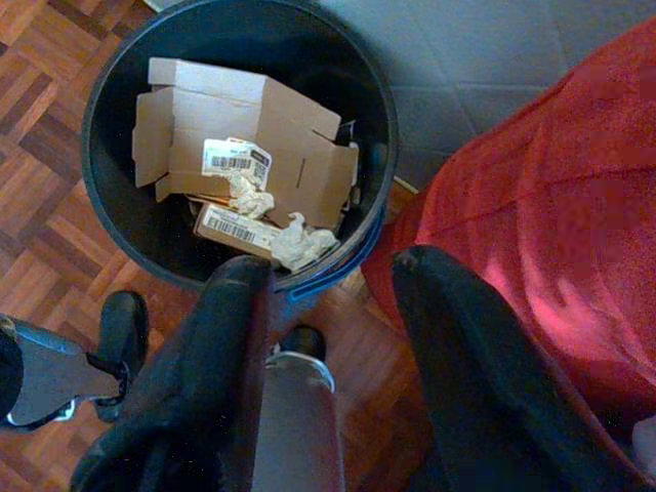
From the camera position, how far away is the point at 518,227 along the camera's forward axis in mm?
200

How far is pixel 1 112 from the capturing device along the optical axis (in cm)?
66.9

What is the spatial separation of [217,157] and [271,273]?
422 millimetres

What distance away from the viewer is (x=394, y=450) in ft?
2.04

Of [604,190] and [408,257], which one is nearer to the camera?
[408,257]

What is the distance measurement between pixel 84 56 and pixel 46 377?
53.3 centimetres

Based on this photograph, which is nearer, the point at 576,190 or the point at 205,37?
the point at 576,190

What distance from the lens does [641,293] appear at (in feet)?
0.44

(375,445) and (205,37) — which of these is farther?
(375,445)

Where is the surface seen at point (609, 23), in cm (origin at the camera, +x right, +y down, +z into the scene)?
(15.9, -12.2, 22.4)

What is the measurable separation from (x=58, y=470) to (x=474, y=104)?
77.6 centimetres

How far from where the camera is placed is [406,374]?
0.63 meters

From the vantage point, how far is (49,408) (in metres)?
0.40

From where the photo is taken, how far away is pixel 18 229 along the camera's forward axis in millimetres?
658

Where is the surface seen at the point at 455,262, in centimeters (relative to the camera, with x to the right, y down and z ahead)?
(2.8, 0.4, 8.7)

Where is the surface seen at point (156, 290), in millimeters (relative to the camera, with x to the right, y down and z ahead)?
(-268, 77, 650)

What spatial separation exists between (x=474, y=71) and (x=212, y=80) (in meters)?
0.27

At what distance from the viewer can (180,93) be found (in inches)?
17.01

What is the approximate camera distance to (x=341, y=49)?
15.30 inches

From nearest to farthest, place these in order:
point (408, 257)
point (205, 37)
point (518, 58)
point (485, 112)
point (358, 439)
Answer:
1. point (408, 257)
2. point (518, 58)
3. point (485, 112)
4. point (205, 37)
5. point (358, 439)

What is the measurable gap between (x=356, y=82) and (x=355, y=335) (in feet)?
1.25

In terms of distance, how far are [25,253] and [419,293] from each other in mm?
759

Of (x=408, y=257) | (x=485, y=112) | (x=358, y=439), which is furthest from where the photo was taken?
(x=358, y=439)
